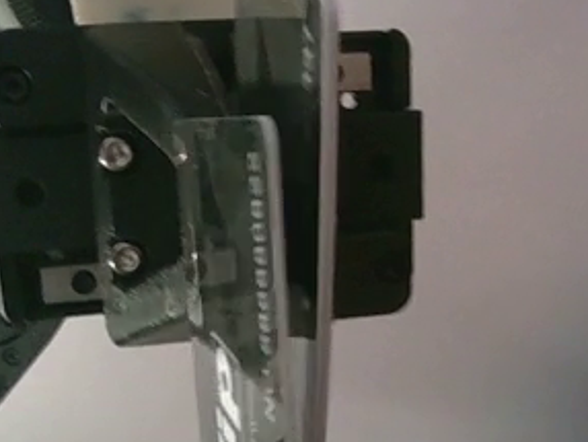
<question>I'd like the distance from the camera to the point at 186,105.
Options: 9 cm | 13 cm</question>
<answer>13 cm</answer>
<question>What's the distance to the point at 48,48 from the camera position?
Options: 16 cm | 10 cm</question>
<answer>16 cm</answer>
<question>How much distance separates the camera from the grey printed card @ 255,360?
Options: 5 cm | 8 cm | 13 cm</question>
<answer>8 cm</answer>
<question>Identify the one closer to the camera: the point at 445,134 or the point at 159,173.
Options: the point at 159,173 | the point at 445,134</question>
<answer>the point at 159,173</answer>
